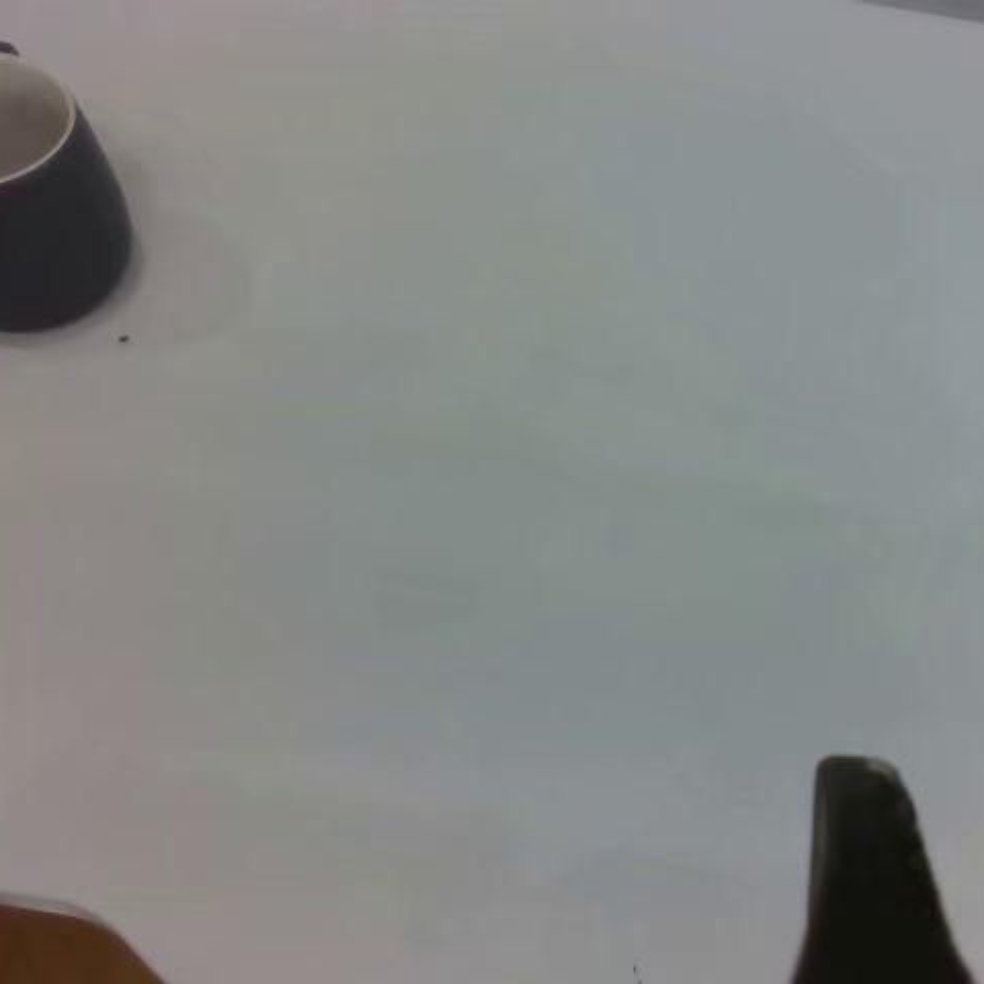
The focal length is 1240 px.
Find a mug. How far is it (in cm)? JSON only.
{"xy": [52, 210], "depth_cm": 49.4}
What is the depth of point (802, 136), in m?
0.647
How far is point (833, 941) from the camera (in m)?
0.092
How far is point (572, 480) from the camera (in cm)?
53.6
